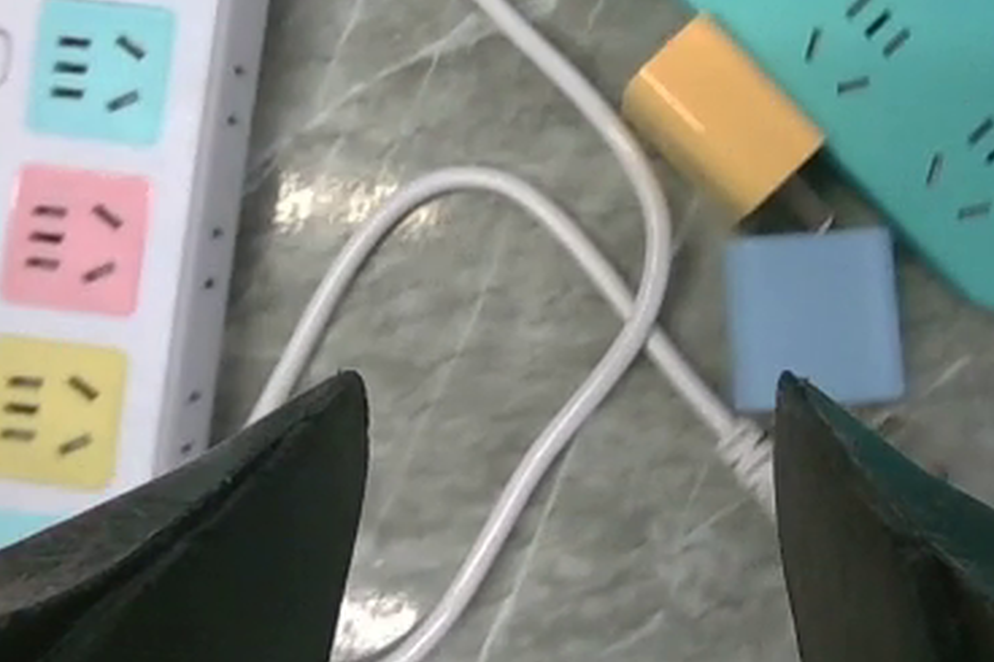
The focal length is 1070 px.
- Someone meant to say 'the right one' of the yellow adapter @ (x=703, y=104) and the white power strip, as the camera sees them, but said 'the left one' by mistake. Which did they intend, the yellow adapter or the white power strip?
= the yellow adapter
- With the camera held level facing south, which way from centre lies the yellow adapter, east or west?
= west
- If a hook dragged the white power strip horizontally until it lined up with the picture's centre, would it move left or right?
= right
